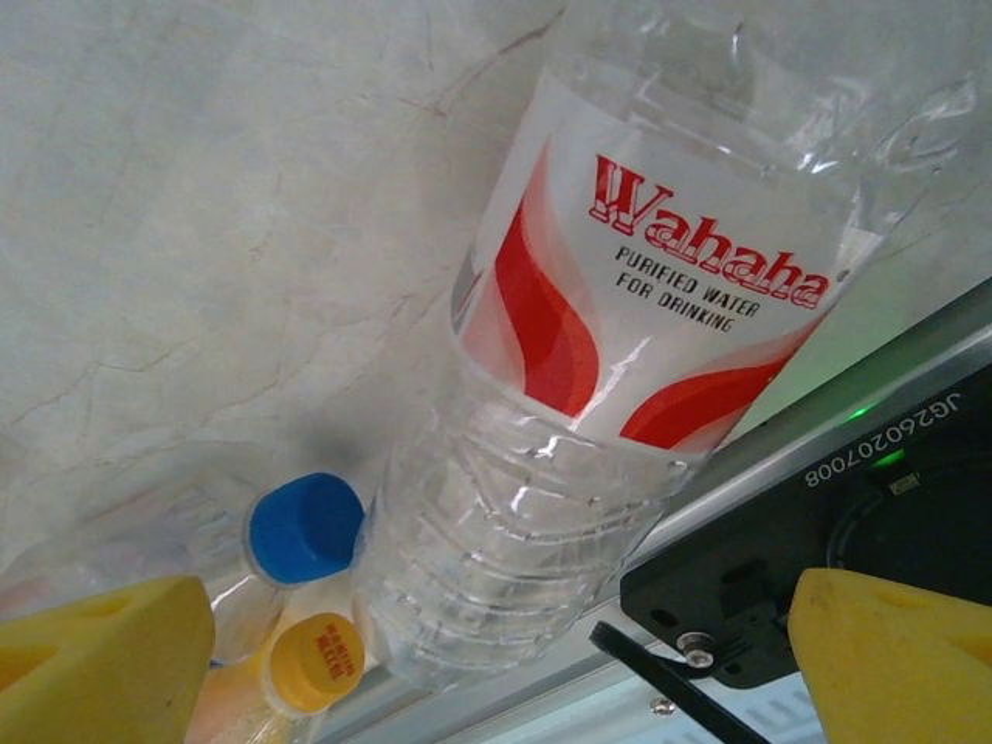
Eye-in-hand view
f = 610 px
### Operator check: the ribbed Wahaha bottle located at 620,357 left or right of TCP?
right

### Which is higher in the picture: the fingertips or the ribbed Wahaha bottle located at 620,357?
the ribbed Wahaha bottle located at 620,357

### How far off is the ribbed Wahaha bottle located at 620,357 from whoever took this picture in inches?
4

